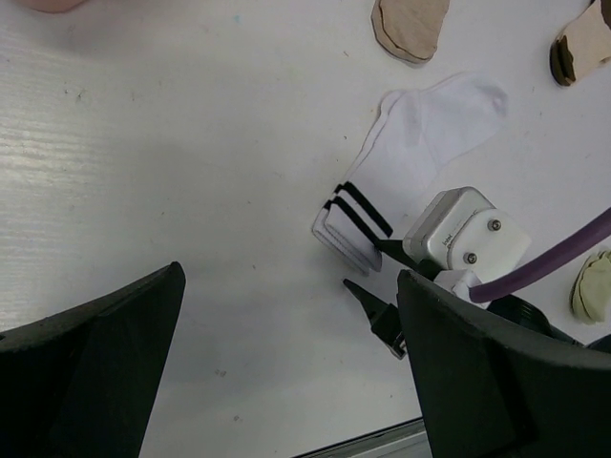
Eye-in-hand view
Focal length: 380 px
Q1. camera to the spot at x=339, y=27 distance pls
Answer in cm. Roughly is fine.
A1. 33 cm

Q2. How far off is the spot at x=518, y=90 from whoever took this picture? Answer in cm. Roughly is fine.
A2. 48 cm

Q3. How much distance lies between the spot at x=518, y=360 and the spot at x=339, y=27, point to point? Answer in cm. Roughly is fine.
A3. 33 cm

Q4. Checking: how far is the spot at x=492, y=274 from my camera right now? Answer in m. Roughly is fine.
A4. 0.17 m

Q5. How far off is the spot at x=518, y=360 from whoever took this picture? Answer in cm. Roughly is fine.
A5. 7 cm

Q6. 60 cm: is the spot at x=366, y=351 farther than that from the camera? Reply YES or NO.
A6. NO

